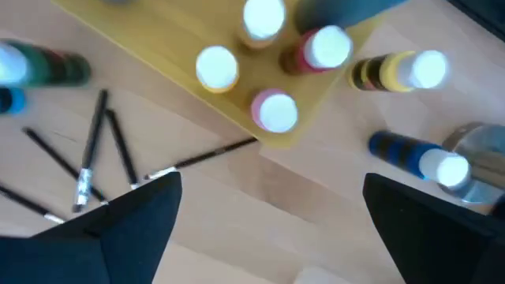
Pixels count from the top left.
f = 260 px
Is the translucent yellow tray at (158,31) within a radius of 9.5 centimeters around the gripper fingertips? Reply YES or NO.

NO.

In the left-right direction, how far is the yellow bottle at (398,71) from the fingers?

For the yellow bottle at (398,71): 10.5 centimeters to the right.

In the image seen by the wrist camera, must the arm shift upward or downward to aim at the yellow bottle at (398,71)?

Needs to go up.

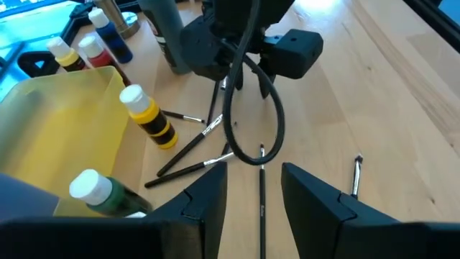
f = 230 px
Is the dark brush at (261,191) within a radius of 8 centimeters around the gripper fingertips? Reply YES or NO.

NO.

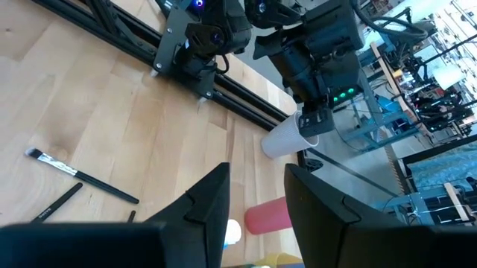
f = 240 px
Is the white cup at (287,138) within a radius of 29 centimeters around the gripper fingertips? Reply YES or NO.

NO.

